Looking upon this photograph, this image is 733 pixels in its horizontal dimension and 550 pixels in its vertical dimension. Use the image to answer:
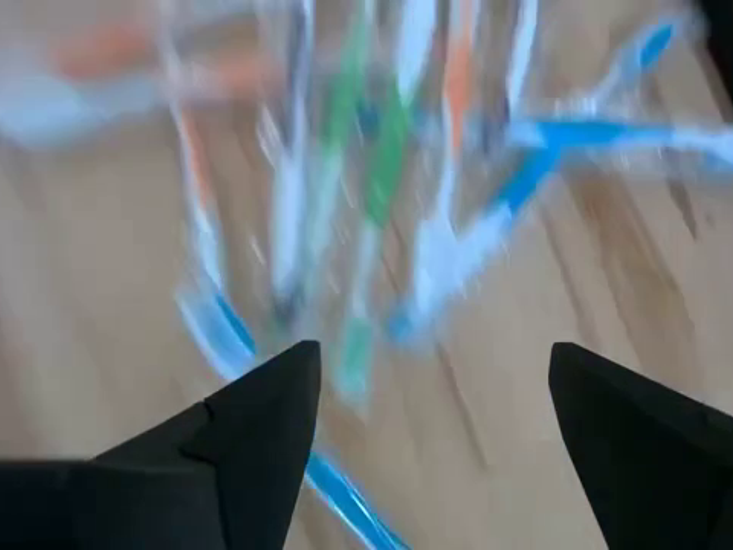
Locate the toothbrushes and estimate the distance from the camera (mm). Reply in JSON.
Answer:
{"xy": [387, 159], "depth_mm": 193}

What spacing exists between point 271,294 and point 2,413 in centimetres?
9.9

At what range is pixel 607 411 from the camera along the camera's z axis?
0.08 m

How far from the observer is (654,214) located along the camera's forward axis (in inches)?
8.33

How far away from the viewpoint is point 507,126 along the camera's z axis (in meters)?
0.19

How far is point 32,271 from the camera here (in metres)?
0.18

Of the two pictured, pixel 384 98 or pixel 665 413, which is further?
pixel 384 98

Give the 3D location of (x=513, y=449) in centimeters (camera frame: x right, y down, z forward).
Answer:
(5.8, 6.9, 19.2)

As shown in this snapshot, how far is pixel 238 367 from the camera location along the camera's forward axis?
0.567 feet

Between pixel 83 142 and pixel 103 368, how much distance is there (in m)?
0.08

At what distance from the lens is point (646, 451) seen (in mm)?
71

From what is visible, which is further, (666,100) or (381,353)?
(666,100)

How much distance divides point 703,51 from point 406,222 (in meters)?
0.17

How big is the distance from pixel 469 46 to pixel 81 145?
156mm

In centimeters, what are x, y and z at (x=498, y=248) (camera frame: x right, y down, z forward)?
(5.4, -1.1, 19.8)

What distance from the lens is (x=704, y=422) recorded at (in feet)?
0.22

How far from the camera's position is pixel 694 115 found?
21.8cm

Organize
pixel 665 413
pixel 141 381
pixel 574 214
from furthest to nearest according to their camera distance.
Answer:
pixel 574 214 → pixel 141 381 → pixel 665 413
